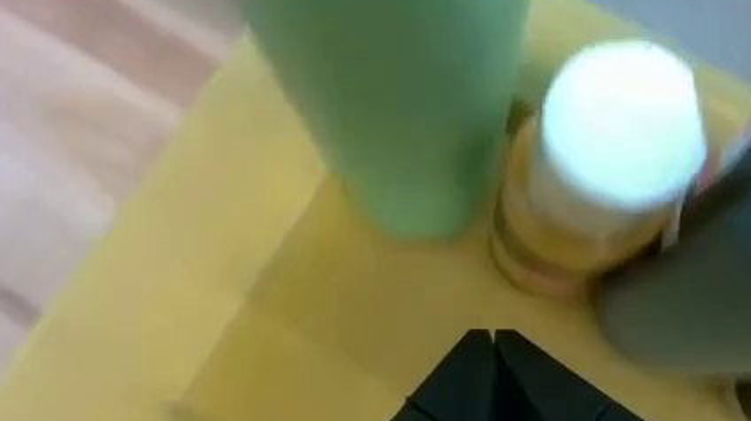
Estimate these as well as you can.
For a grab at the centre of this view, which way would the grab be too far relative to the white cap located at <624, 149>, right or left?
Answer: Left
Which image half, left or right, should the arm drop a lid in so it shares a side with the white cap located at <624, 149>?
Answer: Right
